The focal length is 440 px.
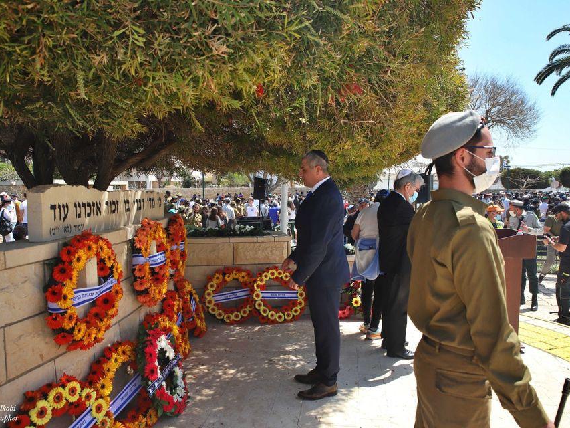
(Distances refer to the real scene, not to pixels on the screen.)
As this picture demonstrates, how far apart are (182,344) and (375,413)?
2.15m

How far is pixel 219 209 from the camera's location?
46.9 ft

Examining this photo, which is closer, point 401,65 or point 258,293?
point 401,65

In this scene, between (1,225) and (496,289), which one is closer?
(496,289)

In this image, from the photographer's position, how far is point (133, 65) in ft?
7.43

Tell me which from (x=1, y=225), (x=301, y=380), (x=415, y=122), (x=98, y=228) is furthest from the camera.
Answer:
(x=1, y=225)

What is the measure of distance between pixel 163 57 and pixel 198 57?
22 cm

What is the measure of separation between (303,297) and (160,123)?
3151 millimetres

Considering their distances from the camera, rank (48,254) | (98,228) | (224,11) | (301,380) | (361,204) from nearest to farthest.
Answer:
(224,11) < (48,254) < (98,228) < (301,380) < (361,204)

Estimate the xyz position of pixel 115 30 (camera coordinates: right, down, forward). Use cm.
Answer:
(-86, -93, 223)

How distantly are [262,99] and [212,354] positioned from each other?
2.92 m

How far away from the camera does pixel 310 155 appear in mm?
4024

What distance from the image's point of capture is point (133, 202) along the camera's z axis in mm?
4263

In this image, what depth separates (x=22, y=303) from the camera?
256 cm

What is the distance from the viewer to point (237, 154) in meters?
6.30

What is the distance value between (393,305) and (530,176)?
47860 millimetres

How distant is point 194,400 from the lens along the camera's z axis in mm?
3900

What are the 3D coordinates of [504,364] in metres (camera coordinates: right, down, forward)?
(0.81, 0.55, 1.60)

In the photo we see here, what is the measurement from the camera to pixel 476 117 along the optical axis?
2000mm

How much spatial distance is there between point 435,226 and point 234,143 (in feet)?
15.3

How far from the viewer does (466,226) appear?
5.62ft

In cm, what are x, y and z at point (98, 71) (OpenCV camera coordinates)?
(-101, -77, 240)

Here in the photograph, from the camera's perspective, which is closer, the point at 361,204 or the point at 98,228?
the point at 98,228
